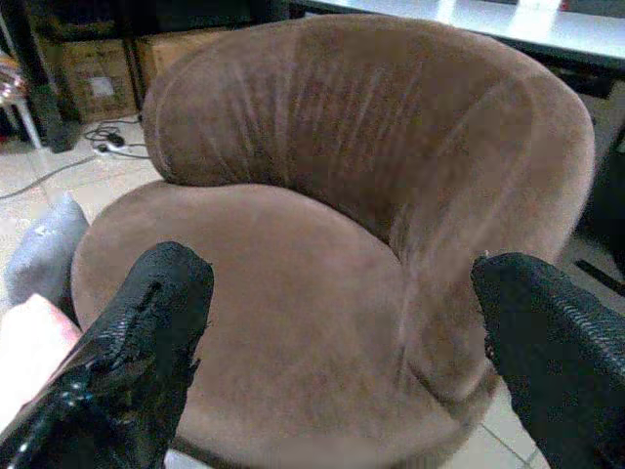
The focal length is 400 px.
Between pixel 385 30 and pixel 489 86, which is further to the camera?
pixel 385 30

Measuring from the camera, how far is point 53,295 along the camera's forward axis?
700mm

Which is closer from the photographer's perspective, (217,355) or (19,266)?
(217,355)

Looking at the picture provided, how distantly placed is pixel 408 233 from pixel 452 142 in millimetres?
159

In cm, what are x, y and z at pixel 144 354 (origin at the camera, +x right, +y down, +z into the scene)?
(-2.7, 2.0, 6.4)

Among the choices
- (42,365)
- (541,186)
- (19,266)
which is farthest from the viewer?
(19,266)

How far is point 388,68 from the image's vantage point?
0.724 m

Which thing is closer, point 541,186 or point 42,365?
point 541,186

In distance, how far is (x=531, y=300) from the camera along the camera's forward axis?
8.1 cm

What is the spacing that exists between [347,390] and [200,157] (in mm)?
591

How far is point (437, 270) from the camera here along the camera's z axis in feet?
1.562

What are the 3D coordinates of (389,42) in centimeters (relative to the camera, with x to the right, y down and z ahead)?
(14.1, -35.3, 73.7)

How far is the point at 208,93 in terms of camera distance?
32.56 inches

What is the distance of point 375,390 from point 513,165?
326 millimetres

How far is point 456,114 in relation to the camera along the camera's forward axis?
0.611 meters

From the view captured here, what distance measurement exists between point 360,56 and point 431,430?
0.646 meters

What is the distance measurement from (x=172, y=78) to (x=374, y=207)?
497mm

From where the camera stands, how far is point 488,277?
0.326 feet

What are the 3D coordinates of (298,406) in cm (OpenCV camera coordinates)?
(-1.8, 21.0, 47.5)

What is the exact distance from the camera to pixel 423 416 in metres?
0.495

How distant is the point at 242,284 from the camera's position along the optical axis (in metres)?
0.606

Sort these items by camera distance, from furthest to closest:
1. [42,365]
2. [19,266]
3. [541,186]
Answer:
[19,266]
[42,365]
[541,186]

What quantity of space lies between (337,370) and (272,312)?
0.124 metres
